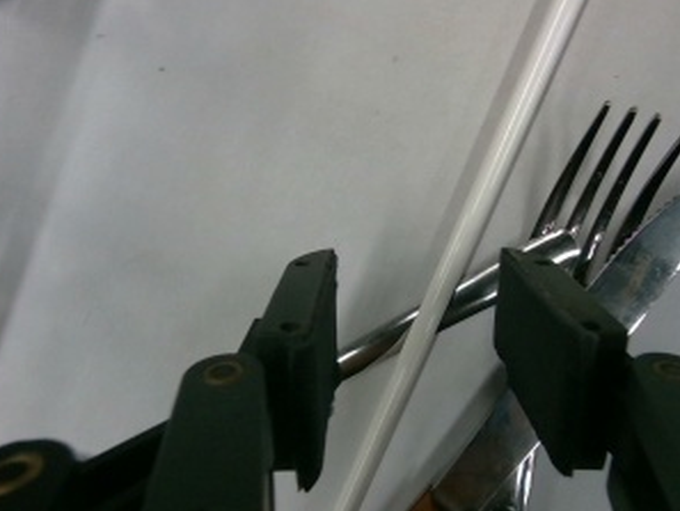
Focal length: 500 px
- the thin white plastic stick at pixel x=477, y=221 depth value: 4.9 in
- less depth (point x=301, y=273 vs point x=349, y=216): Point x=301, y=273
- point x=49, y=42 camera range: 5.4 in
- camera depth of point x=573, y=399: 2.7 in
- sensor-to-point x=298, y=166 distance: 5.1 in
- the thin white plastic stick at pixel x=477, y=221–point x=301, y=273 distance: 2.1 in
